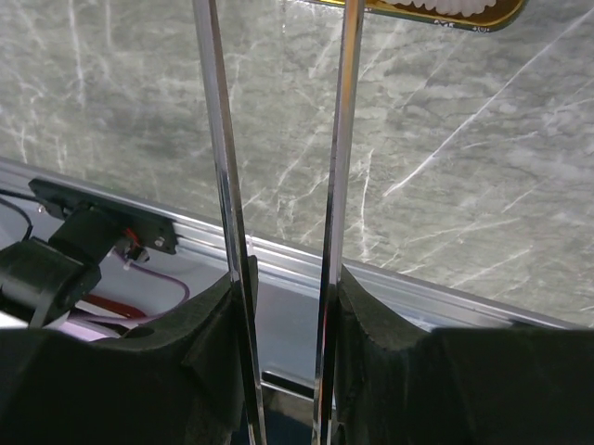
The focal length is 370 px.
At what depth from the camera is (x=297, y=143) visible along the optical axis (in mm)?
301

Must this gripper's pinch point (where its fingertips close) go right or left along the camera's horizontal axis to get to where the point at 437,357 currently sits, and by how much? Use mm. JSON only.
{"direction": "right", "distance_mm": 19}

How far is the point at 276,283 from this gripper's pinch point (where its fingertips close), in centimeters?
33.6

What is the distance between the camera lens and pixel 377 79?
0.24m

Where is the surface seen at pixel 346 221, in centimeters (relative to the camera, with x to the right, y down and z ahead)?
(4.1, 0.0, 35.3)

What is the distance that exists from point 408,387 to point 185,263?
50.6cm

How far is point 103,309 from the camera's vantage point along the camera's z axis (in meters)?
0.70

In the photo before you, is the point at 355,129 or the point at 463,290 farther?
the point at 463,290

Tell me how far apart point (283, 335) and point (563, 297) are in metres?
0.40

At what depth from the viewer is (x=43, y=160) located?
1.424 ft

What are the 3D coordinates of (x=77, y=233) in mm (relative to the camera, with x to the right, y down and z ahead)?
(-269, 15, 429)

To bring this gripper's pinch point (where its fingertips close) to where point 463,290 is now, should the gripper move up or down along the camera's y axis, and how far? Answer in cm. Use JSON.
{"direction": "down", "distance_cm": 5.4}

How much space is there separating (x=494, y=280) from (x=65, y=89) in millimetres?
445

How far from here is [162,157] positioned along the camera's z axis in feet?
1.19

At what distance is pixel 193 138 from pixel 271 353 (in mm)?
475

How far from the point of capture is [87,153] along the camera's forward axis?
0.40 m

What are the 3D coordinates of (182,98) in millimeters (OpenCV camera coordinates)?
(-101, -102, 303)

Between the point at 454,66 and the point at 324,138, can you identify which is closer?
the point at 454,66

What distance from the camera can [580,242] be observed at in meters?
0.29

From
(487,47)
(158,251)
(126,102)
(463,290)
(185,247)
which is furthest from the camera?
(158,251)

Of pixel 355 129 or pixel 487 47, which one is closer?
pixel 487 47

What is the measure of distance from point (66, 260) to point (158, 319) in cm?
38.5

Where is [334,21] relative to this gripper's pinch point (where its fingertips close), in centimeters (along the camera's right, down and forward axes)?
(2.4, -14.1, 7.4)

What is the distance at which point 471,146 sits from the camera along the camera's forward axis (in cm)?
25.7

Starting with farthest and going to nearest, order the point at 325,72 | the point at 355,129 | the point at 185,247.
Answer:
the point at 185,247
the point at 355,129
the point at 325,72

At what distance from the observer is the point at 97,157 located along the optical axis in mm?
396

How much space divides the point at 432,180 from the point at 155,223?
0.33 metres
